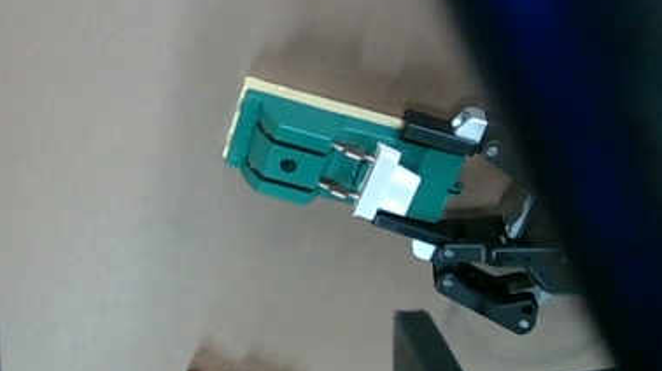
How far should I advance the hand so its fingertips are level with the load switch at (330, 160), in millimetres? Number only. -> 179
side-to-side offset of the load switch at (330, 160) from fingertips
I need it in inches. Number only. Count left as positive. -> -2.3
